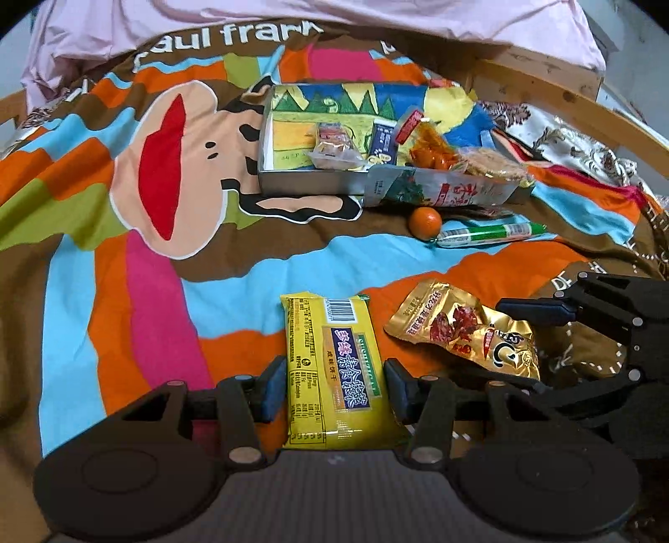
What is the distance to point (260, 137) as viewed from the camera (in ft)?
1.035

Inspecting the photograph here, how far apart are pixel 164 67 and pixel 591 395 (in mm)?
611

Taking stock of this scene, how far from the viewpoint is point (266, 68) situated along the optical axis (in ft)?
1.310

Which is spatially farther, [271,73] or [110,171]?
[271,73]

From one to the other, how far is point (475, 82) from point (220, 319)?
82.8 centimetres

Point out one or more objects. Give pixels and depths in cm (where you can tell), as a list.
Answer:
- pink quilt (251, 16)
- colourful monkey-face blanket (159, 175): 27.5 cm
- yellow biscuit pack (335, 367): 14.1 cm
- open grey box (309, 183): 29.4 cm
- wooden bed rail (556, 105): 42.1 cm
- green-and-white stick snack (488, 235): 26.7 cm

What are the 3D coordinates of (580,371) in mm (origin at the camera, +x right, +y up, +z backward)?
(177, -59, -169)

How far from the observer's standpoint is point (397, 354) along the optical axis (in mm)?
173

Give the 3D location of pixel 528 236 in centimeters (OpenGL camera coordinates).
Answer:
(19.6, 5.6, -27.0)

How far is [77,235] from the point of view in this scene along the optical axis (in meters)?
0.177

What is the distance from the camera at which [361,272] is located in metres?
0.220

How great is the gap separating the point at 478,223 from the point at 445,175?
0.239 ft

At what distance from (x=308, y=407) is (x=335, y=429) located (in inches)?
0.59

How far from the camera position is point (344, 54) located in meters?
0.446

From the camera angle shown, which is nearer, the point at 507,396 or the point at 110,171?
the point at 507,396

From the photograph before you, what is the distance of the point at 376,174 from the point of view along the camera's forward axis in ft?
0.812

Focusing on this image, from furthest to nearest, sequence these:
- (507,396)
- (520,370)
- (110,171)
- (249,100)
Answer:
(249,100) > (110,171) > (520,370) > (507,396)

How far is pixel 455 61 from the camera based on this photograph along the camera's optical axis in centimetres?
62.3
